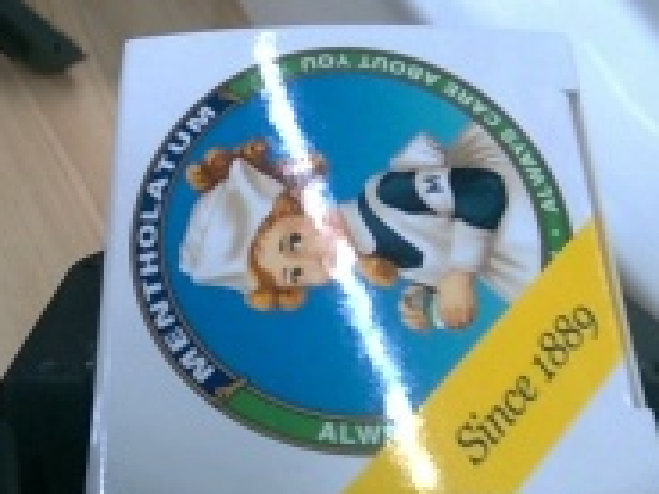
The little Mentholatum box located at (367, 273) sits 6.8 centimeters from the camera.
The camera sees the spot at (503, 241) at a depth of 7.0 centimeters.
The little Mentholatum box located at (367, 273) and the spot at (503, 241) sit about 1.2 centimeters from each other.
